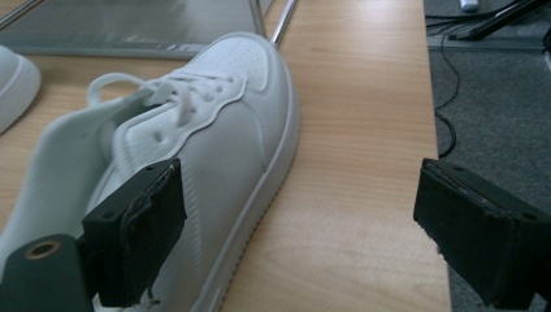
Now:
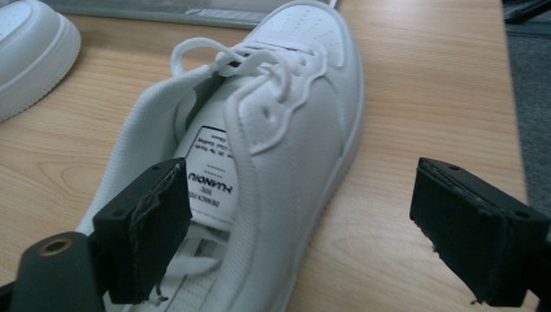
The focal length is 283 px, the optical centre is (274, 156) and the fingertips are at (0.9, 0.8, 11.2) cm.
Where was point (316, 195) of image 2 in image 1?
[233, 212]
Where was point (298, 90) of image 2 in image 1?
[204, 114]
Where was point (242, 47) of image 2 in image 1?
[165, 78]
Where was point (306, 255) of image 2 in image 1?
[237, 269]
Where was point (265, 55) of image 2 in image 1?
[169, 85]
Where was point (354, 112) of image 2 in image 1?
[280, 131]
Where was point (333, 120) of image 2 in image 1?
[249, 139]
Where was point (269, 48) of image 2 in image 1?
[190, 78]
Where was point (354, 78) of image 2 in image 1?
[277, 100]
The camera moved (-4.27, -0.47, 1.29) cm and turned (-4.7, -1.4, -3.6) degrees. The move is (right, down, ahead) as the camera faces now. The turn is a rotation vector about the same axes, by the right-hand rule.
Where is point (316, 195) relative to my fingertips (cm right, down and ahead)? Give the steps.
Same point in image 1: (233, 212)
Lens distortion: small
With the camera's turn undone = (233, 212) rotated by (4.7, 1.4, 3.6) degrees = (238, 186)
Shift in x = 238 - 316 = -78 px
Pixels from centre = 238 - 274 = -36 px
Depth = (focal length * move right - pixels from centre * move ahead) / shift = (283 * (-4.27) - (-36) * 1.29) / (-78) = (-1208.41 - (-46.44)) / (-78) = -1161.97 / (-78) = 14.9 cm
Right of the camera = (x - centre x) * depth / focal length = (316 - 274) * 14.9 / 283 = 2.2 cm
Down from the camera = (y - centre y) * depth / focal length = (195 - 156) * 14.9 / 283 = 2.1 cm
Offset = (right, down, depth) - fingertips = (2.2, 2.1, 14.9) - (0.9, 0.8, 11.2) = (1.3, 1.3, 3.7) cm
If I closed now, would that point be between the fingertips? no
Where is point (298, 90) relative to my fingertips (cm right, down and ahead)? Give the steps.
Same point in image 1: (204, 114)
Lens distortion: small
With the camera's turn undone = (204, 114) rotated by (4.7, 1.4, 3.6) degrees = (214, 86)
Shift in x = 214 - 298 = -84 px
Pixels from centre = 214 - 274 = -60 px
Depth = (focal length * move right - pixels from centre * move ahead) / shift = (283 * (-4.27) - (-60) * 1.29) / (-84) = (-1208.41 - (-77.4)) / (-84) = -1131.01 / (-84) = 13.5 cm
Right of the camera = (x - centre x) * depth / focal length = (298 - 274) * 13.5 / 283 = 1.1 cm
Down from the camera = (y - centre y) * depth / focal length = (90 - 156) * 13.5 / 283 = -3.1 cm
Offset = (right, down, depth) - fingertips = (1.1, -3.1, 13.5) - (0.9, 0.8, 11.2) = (0.2, -3.9, 2.3) cm
If I closed now, would that point be between the fingertips? no
